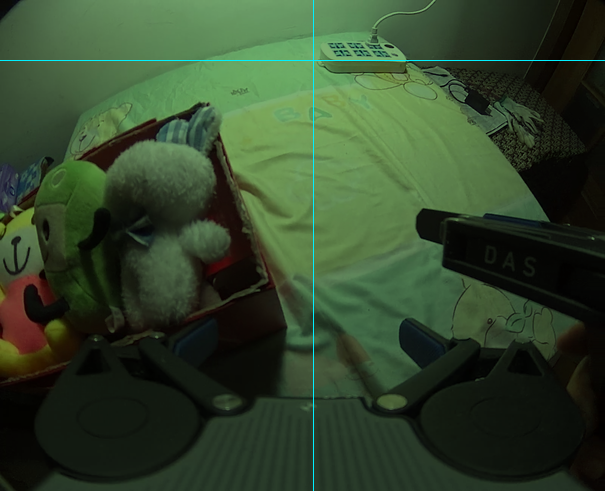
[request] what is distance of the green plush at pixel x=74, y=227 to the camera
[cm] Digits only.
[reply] 13
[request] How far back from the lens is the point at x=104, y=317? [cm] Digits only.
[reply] 15
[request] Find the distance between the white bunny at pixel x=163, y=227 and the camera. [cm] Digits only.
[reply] 14
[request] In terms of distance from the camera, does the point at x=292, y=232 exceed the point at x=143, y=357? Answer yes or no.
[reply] yes
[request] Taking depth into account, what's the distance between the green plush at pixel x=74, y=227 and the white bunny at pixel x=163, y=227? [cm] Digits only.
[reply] 7
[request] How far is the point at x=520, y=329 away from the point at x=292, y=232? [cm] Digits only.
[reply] 30
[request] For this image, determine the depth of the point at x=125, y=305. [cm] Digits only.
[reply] 15
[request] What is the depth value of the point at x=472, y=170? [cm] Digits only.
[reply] 36
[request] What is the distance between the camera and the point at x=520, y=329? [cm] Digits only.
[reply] 26
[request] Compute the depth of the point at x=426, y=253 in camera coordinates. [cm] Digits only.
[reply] 30
